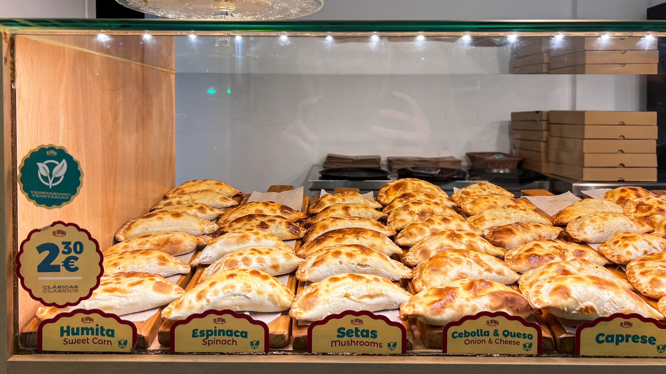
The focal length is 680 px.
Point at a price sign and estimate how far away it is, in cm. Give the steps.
Pixel: (59, 264)
Edge pixels: (17, 262), (102, 266)
Span in the image = √((102 − 17)² + (266 − 262)²) = 85 px
Actual span ≈ 8.5 cm
Depth = focal length × actual span ÷ span in the image = 680 × 8.5 ÷ 85 = 68.0 cm
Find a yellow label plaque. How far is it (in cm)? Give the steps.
Pixel: (357, 334)
Edge pixels: (308, 333), (406, 335)
Span in the image = √((406 − 308)² + (335 − 333)²) = 98 px
Actual span ≈ 9.6 cm
Depth = focal length × actual span ÷ span in the image = 680 × 9.6 ÷ 98 = 66.6 cm
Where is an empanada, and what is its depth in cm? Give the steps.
Pixel: (124, 294)
Edge pixels: (37, 310), (177, 285)
Span in the image = √((177 − 37)² + (310 − 285)²) = 142 px
Actual span ≈ 15.1 cm
Depth = focal length × actual span ÷ span in the image = 680 × 15.1 ÷ 142 = 72.3 cm
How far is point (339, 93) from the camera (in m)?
0.98
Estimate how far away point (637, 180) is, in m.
1.00
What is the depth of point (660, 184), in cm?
100.0
